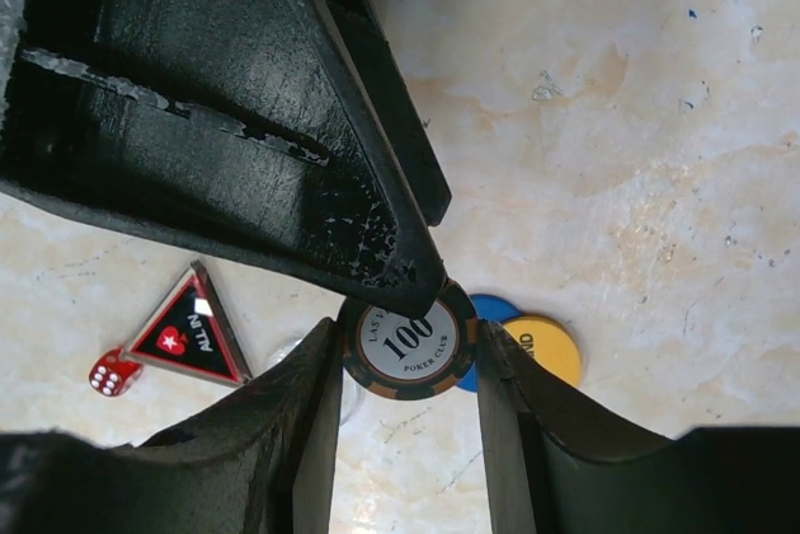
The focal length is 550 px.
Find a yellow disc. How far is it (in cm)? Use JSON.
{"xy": [540, 336], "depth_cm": 24.7}
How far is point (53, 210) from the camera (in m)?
0.092
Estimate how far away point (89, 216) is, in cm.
9.4
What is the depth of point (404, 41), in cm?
22.8
